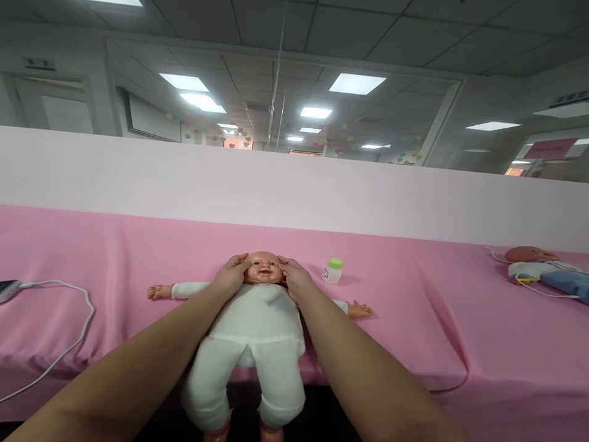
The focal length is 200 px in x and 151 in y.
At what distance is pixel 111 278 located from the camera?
455mm

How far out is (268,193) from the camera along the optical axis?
124.7cm

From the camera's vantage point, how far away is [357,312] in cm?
45.3

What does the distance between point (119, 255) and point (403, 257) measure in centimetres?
104.9

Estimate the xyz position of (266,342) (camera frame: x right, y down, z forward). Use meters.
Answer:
(-0.046, 0.248, 0.301)

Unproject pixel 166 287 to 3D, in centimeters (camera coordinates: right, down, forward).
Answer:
(-30.2, 20.6, 42.8)

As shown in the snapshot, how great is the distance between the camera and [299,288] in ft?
1.36

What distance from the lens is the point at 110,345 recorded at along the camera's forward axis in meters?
0.30

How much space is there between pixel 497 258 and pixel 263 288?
1254mm

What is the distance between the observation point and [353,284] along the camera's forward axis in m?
0.60

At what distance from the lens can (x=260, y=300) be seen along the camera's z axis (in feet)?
1.26

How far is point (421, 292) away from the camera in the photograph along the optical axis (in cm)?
61.2

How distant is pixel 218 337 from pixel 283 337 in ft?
0.34

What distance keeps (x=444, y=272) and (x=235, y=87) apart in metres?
3.46

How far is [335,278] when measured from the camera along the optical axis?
579mm

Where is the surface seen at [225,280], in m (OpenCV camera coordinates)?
(-0.142, 0.161, 0.384)

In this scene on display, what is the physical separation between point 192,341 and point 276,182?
1.11m
